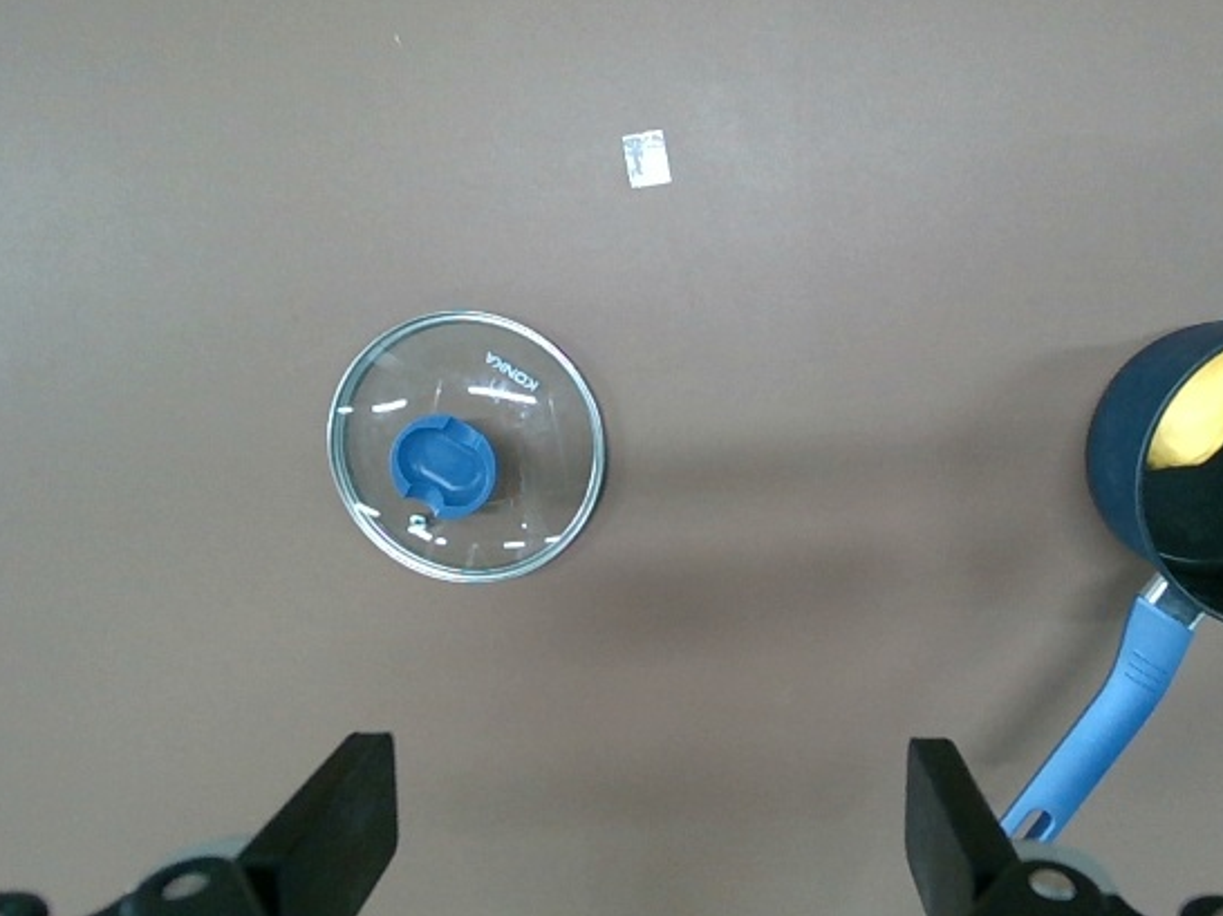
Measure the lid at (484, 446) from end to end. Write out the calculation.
True span ≈ 17.2 cm
Edge pixels: (330, 446), (603, 446)
Span in pixels = 603 − 330 = 273 px
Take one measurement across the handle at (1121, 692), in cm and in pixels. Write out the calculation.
True span ≈ 14.7 cm
Edge pixels: (1032, 839), (1170, 613)
Span in pixels = √((1170 − 1032)² + (839 − 613)²) = 265 px
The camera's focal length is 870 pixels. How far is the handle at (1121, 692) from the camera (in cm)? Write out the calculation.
Distance = focal length × true span / span in pixels = 870 × 14.7 / 265 = 48.3 cm
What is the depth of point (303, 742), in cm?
57.8
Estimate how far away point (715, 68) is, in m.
0.51
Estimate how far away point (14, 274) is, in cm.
53.1
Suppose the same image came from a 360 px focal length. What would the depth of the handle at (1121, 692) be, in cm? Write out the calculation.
Distance = focal length × true span / span in pixels = 360 × 14.7 / 265 = 20.0 cm
